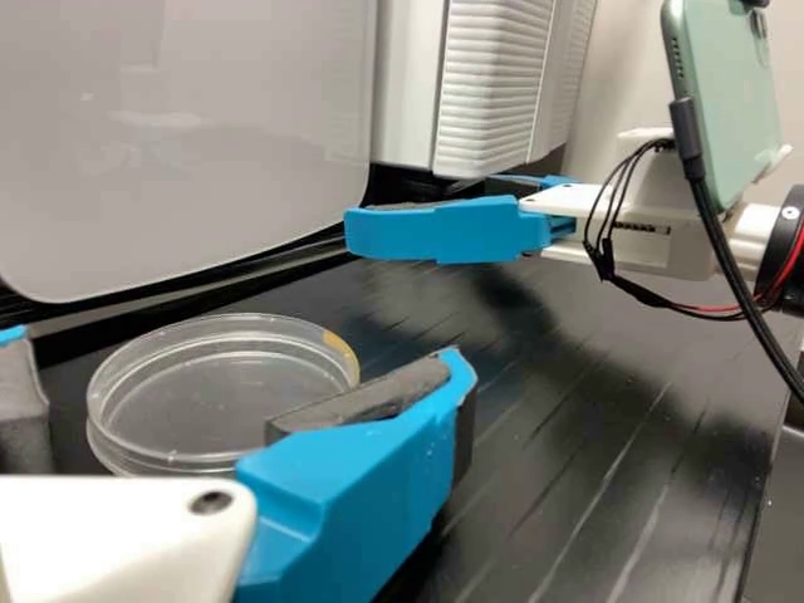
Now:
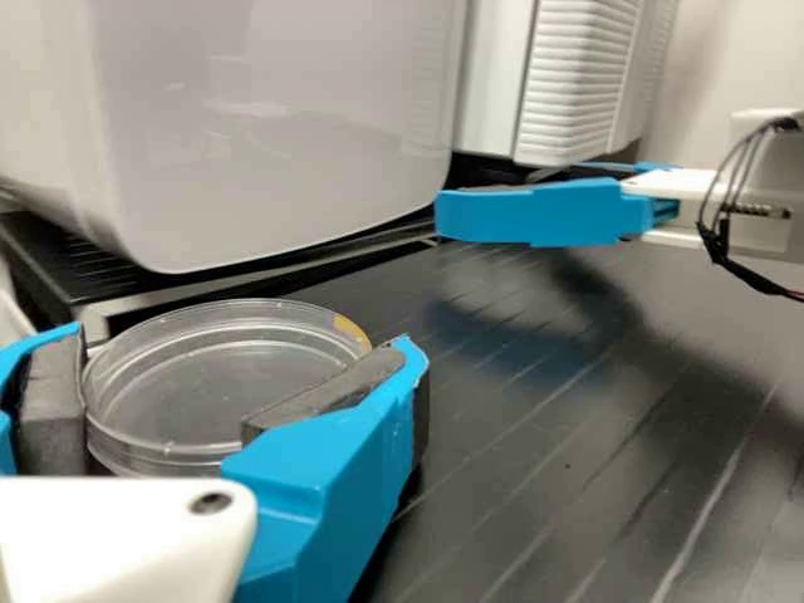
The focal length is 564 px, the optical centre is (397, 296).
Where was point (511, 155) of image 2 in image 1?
[430, 166]
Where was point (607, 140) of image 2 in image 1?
[526, 150]
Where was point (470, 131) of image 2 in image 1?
[389, 142]
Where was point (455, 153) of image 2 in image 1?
[374, 165]
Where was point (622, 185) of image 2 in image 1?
[520, 202]
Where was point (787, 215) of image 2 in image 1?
[668, 231]
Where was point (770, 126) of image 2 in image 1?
[650, 146]
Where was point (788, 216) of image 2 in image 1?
[669, 233]
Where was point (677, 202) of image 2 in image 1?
[573, 219]
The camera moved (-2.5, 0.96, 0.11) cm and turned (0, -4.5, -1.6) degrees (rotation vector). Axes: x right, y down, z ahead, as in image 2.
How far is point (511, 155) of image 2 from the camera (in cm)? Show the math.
In image 1: (430, 166)
Lens distortion: small
Corrected for the turn = (430, 166) rotated by (0, 4.5, 1.6) degrees = (478, 167)
Disparity in x = 478 - 511 = -33 px
Pixels from centre = 478 - 397 = 81 px
Depth = (focal length * move right - pixels from centre * move ahead) / disparity = (564 * (-2.5) - 81 * 0.11) / (-33) = (-1410 - 8.91) / (-33) = -1418.91 / (-33) = 43.0 cm
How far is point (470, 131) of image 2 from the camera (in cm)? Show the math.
In image 1: (389, 142)
Lens distortion: small
Corrected for the turn = (389, 142) rotated by (0, 4.5, 1.6) degrees = (438, 142)
Disparity in x = 438 - 470 = -32 px
Pixels from centre = 438 - 397 = 41 px
Depth = (focal length * move right - pixels from centre * move ahead) / disparity = (564 * (-2.5) - 41 * 0.11) / (-32) = (-1410 - 4.51) / (-32) = -1414.51 / (-32) = 44.2 cm
